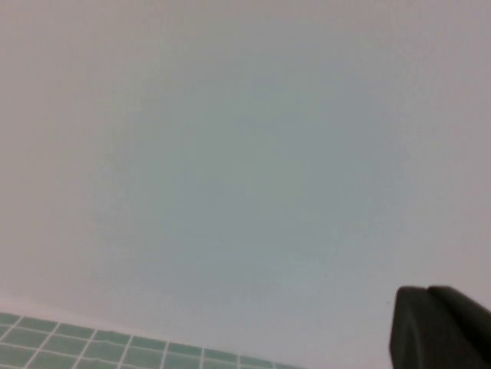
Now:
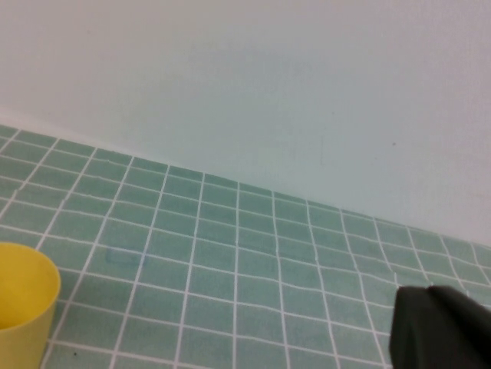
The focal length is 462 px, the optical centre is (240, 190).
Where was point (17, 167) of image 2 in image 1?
[16, 353]
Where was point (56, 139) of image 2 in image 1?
[57, 323]
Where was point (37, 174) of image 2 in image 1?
[37, 359]
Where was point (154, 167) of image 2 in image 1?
[153, 345]
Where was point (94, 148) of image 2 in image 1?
[94, 330]
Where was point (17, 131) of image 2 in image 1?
[19, 317]
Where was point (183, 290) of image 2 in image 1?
out of view
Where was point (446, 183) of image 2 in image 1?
hidden
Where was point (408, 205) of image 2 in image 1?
hidden
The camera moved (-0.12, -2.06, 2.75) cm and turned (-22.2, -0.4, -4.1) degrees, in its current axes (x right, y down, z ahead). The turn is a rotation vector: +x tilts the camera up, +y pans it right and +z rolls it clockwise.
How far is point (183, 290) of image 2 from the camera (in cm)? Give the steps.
Match in image 1: out of view, so can't triangulate
Depth ≈ 44.6 cm
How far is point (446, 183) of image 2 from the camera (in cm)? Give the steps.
Match in image 1: hidden, so can't triangulate
Depth ≈ 63.1 cm
